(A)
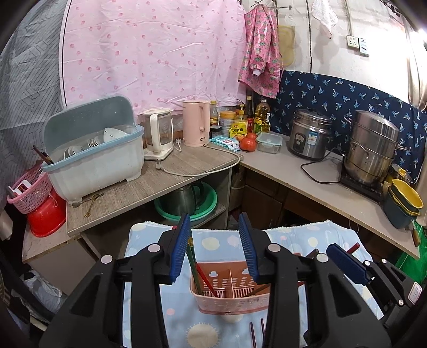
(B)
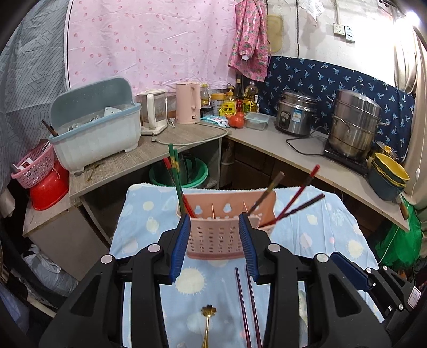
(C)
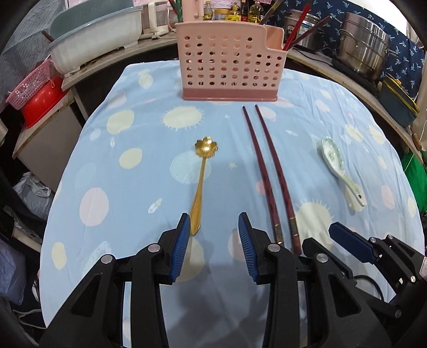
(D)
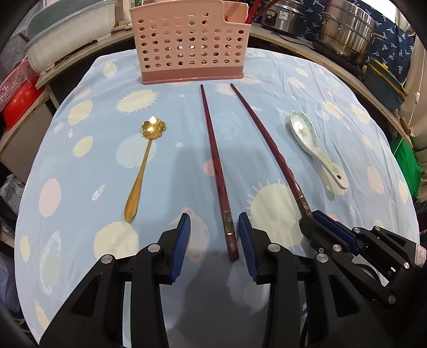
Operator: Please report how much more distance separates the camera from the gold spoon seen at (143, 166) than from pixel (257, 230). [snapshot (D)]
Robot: 56mm
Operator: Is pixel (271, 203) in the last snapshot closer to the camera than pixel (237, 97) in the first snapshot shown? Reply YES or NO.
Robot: YES
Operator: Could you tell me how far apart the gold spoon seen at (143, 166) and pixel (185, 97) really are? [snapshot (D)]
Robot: 123mm
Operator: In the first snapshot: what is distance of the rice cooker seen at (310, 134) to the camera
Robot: 757mm
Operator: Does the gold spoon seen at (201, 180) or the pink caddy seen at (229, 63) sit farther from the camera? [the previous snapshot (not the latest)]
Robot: the pink caddy
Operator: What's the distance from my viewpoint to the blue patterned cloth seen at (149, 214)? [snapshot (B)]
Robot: 418mm
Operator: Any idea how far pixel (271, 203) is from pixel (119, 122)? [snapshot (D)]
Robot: 203mm
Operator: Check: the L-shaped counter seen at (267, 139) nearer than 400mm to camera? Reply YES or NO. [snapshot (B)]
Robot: NO
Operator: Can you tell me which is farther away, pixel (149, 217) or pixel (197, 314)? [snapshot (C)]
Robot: pixel (149, 217)
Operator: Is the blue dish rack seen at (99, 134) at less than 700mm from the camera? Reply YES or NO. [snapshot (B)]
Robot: YES
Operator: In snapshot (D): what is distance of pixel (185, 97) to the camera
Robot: 215mm
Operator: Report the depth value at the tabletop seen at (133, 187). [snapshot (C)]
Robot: 172mm
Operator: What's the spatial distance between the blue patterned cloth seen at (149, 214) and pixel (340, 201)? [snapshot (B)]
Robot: 619mm
